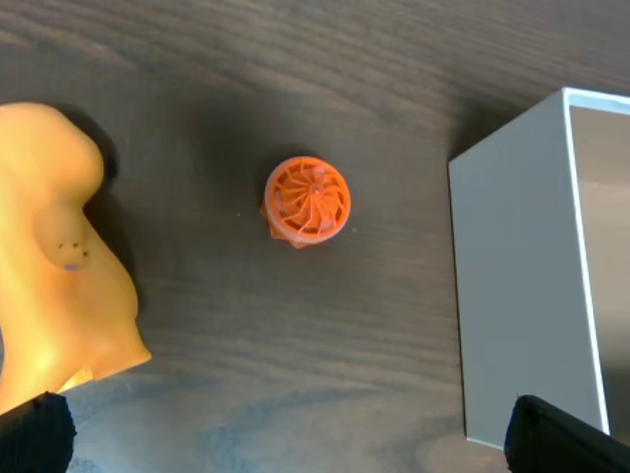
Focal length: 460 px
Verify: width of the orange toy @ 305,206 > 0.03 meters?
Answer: Yes
